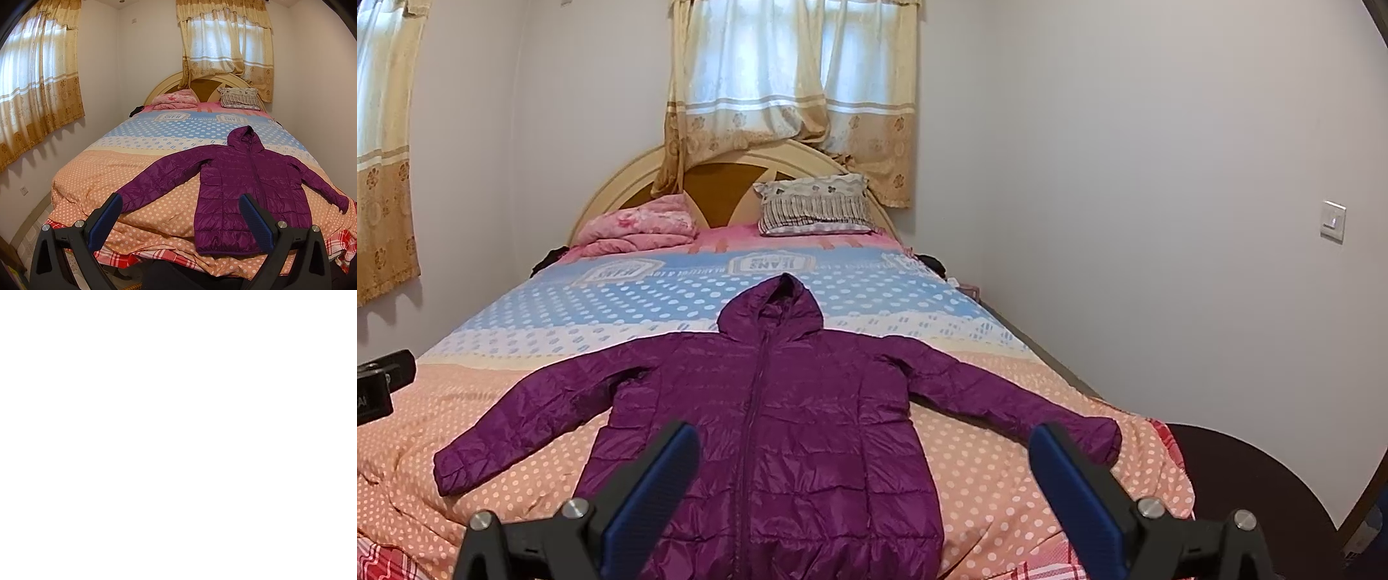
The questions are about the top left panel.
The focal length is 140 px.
The bed at column 92, row 178: more than 20 centimetres from the lens or not? (yes/no) -> Yes
The pillow at column 240, row 97: more than 100 centimetres from the lens or not? (yes/no) -> Yes
The pink folded blanket at column 174, row 101: more than 100 centimetres from the lens or not? (yes/no) -> Yes
The purple hooded puffer jacket at column 249, row 183: more than 110 centimetres from the lens or not? (yes/no) -> No
Point column 168, row 174: more than 77 centimetres from the lens or not? (yes/no) -> No
Point column 177, row 252: more than 10 centimetres from the lens or not? (yes/no) -> Yes
